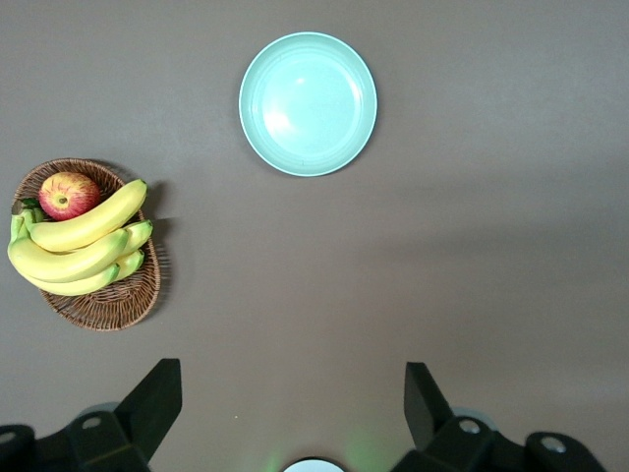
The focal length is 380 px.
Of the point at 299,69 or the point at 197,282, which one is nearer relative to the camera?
the point at 299,69

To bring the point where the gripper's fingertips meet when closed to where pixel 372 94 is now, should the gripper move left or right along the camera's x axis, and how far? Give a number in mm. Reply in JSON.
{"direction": "right", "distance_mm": 90}

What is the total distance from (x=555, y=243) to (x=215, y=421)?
0.662 m

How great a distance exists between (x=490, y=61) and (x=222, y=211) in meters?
0.462

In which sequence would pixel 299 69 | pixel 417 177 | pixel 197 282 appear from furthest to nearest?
1. pixel 197 282
2. pixel 417 177
3. pixel 299 69

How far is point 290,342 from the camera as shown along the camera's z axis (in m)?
0.654

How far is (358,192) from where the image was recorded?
59.7cm

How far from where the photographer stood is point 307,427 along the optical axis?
0.691m

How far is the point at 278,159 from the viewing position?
0.571 meters

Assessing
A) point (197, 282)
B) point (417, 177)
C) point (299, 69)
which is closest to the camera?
point (299, 69)

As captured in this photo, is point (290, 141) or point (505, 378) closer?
point (290, 141)

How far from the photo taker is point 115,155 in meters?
0.586

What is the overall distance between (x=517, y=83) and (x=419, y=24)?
170mm

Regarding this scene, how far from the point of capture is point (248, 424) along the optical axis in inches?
27.19

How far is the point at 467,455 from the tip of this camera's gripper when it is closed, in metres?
0.086

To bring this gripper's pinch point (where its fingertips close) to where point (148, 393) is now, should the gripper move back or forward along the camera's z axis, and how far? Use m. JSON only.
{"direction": "back", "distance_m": 0.041}

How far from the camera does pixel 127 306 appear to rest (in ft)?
2.051

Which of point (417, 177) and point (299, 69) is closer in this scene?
point (299, 69)

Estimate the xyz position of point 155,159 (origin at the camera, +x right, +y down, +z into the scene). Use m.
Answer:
(-0.251, -0.125, 0.587)

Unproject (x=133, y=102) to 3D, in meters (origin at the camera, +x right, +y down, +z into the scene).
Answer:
(-0.277, -0.207, 0.569)

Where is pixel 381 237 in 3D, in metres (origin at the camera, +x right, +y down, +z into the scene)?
(0.103, -0.004, 0.612)

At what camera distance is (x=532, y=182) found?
0.592 metres

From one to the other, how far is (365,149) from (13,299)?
63.8 cm

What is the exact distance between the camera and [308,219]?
607mm

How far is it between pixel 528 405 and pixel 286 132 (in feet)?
2.080

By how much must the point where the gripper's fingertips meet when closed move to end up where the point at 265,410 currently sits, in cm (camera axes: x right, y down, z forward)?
(-8.3, 24.5, 52.0)

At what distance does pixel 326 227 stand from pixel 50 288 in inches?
16.40
